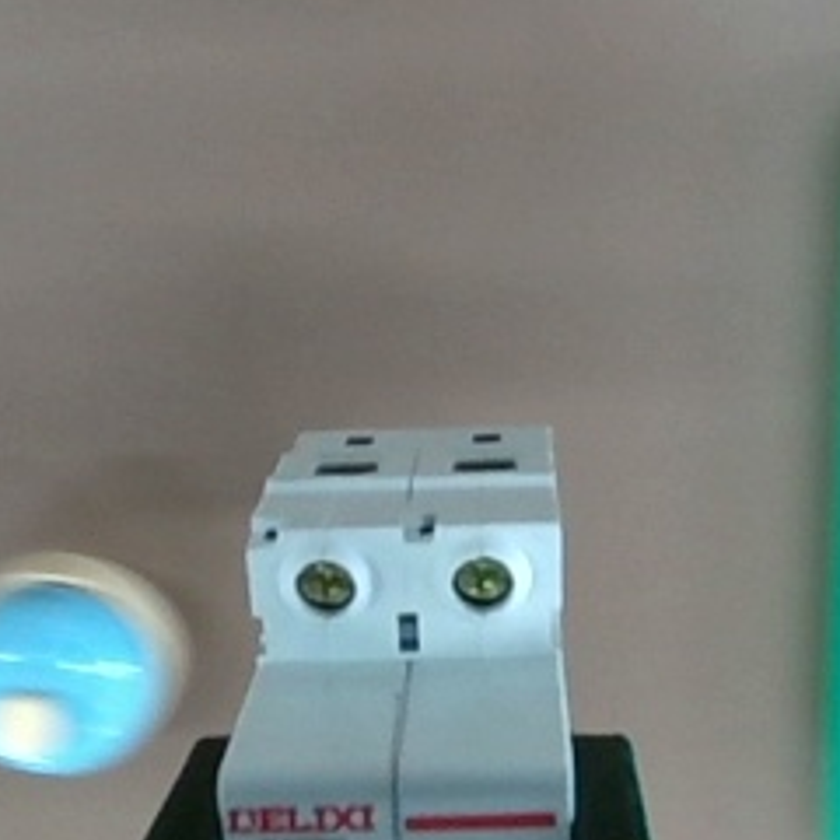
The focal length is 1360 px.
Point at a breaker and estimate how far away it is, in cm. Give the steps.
Position in the image: (400, 771)
Edge pixels: (221, 787), (571, 780)
Span in the image = √((571 - 221)² + (787 - 780)²) = 350 px
Real span ≈ 3.6 cm
Distance = focal length · real span / span in the image = 1360 · 3.6 / 350 = 14.0 cm
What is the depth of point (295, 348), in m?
0.38
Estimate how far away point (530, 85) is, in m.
0.34
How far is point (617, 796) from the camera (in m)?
0.14
